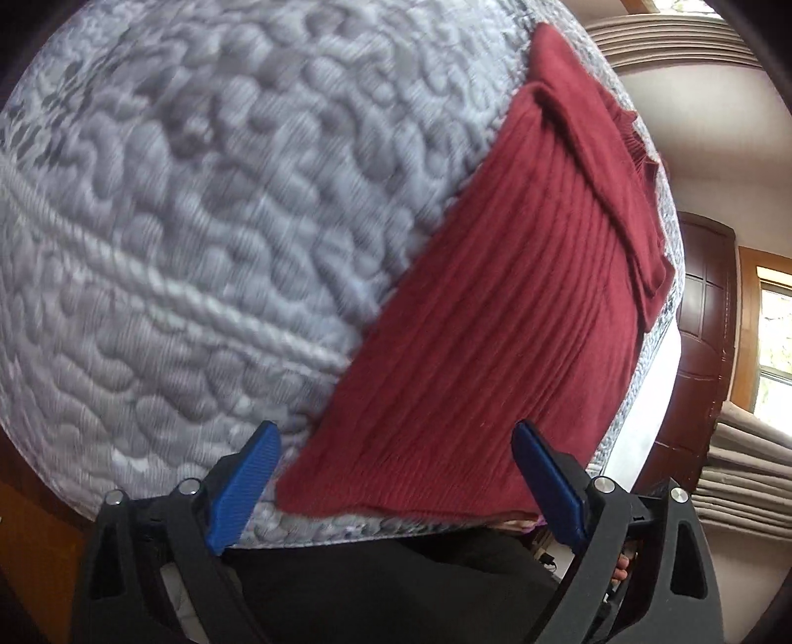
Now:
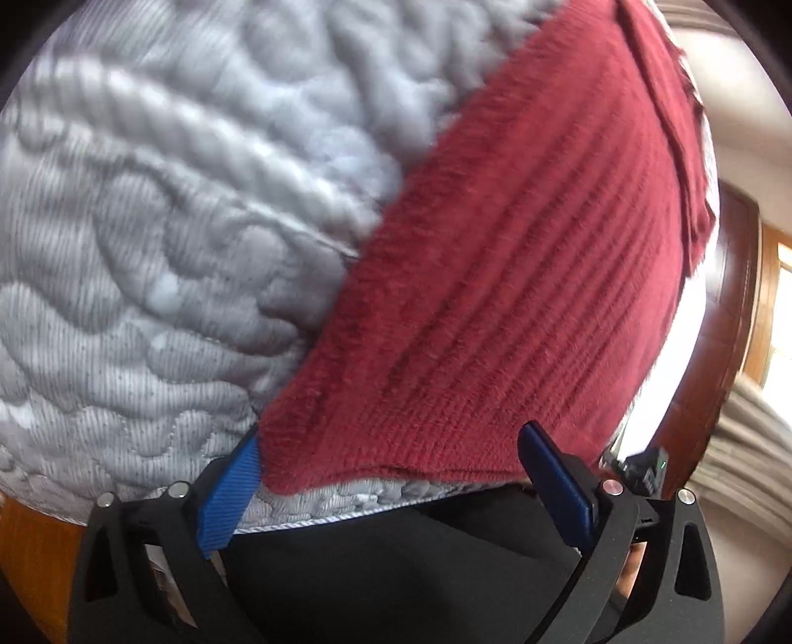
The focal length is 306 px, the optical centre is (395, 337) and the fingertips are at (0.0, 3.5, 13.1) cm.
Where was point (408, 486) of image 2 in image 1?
[384, 522]
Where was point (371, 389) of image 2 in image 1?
[354, 448]
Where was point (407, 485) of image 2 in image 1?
[383, 521]
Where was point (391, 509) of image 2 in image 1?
[373, 540]
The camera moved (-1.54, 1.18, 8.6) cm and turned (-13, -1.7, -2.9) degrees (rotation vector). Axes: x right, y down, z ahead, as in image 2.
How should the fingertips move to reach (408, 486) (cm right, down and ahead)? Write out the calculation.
Same point in image 1: (384, 522)
Lens distortion: too large to triangulate
Depth ~ 18.9 cm
Right of the camera ~ 0.9 cm
Down from the camera ~ 10.0 cm
Offset = (right, down, depth) - fingertips = (0.9, 10.0, 18.9) - (0.0, 3.5, 13.1) = (0.9, 6.5, 5.8) cm
Between the fingers? no
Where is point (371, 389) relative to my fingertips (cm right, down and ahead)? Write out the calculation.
Same point in image 1: (354, 448)
Lens distortion: too large to triangulate
Depth ~ 11.9 cm
Right of the camera = (x - centre x) * depth / focal length = (371 - 395) * 11.9 / 306 = -0.9 cm
Down from the camera = (y - centre y) * depth / focal length = (389 - 337) * 11.9 / 306 = 2.0 cm
Offset = (right, down, depth) - fingertips = (-0.9, 2.0, 11.9) - (0.0, 3.5, 13.1) = (-0.9, -1.5, -1.2) cm
Between the fingers? maybe
